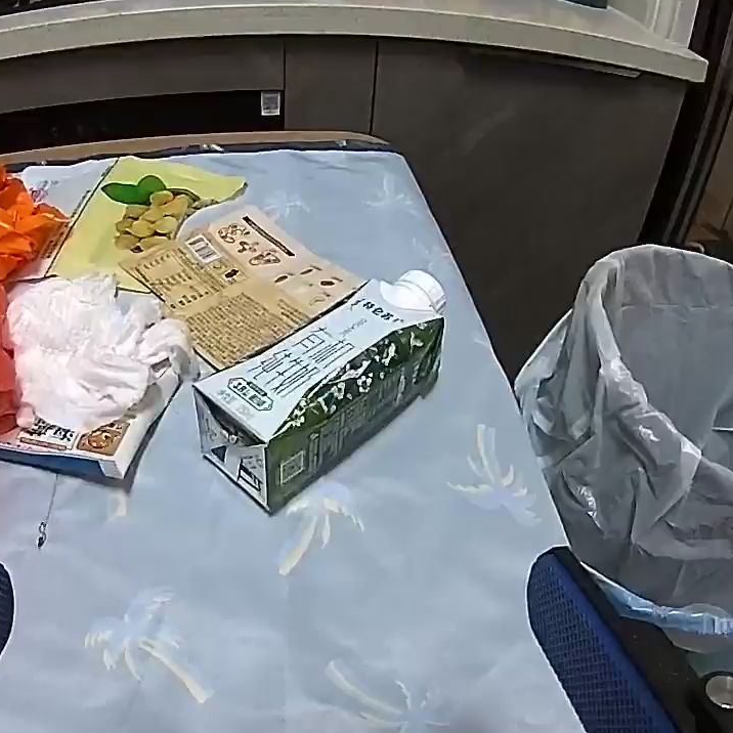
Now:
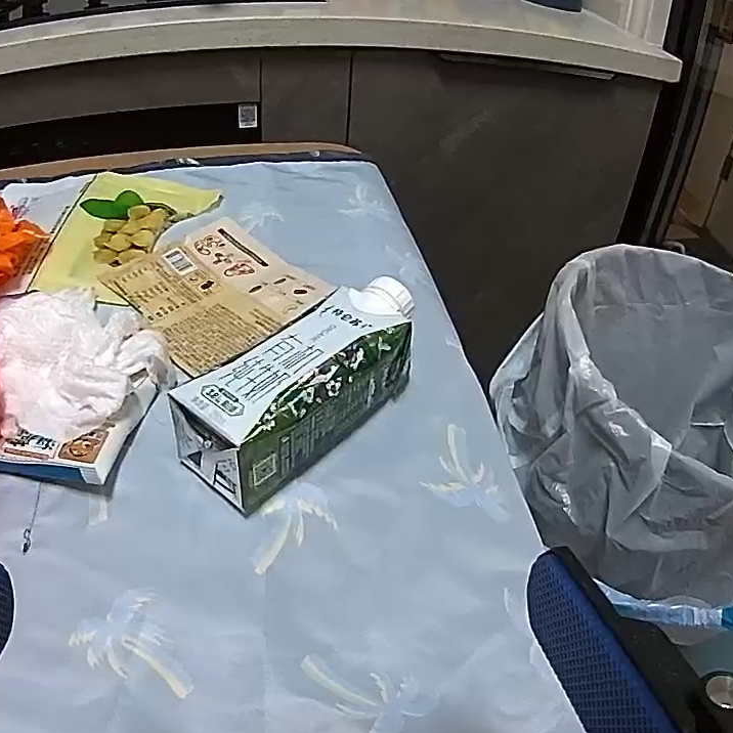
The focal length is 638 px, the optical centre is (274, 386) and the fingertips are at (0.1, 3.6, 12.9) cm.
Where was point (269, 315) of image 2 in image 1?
[295, 307]
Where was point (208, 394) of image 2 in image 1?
[235, 388]
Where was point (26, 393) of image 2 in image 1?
[43, 382]
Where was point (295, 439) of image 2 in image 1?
[325, 436]
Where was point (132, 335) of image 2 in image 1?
[154, 323]
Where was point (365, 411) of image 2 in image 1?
[394, 408]
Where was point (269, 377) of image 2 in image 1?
[299, 371]
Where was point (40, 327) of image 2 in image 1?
[59, 313]
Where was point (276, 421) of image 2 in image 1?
[306, 417]
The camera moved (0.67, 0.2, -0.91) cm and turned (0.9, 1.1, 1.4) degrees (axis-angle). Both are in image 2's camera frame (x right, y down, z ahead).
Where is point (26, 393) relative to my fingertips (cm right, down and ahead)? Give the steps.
In image 1: (43, 382)
Lens distortion: small
With the camera's turn undone = (43, 382) rotated by (-0.9, -1.1, -1.4) degrees = (29, 398)
Disparity in y = 398 - 393 = 5 px, too small to triangulate
Depth by eye ≈ 31.3 cm
Right of the camera ≈ -12.9 cm
Down from the camera ≈ 0.4 cm
Offset = (right, down, depth) - fingertips = (-12.9, 0.4, 31.3) - (0.1, 3.6, 12.9) = (-13.0, -3.2, 18.4) cm
If I closed now, would that point be between the fingertips? no
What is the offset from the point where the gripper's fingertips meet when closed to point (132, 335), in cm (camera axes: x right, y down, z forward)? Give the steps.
In image 1: (154, 323)
Lens distortion: small
With the camera's turn undone = (154, 323) rotated by (-0.9, -1.1, -1.4) degrees = (140, 336)
Disparity in x = 140 - 132 = 8 px, too small to triangulate
Depth by eye ≈ 34.9 cm
Right of the camera = (x - centre x) · depth / focal length = (132 - 274) · 34.9 / 638 = -7.8 cm
Down from the camera = (y - centre y) · depth / focal length = (335 - 386) · 34.9 / 638 = -2.8 cm
Offset = (right, down, depth) - fingertips = (-7.8, -2.8, 34.9) - (0.1, 3.6, 12.9) = (-7.9, -6.4, 22.0) cm
If I closed now, would that point be between the fingertips? no
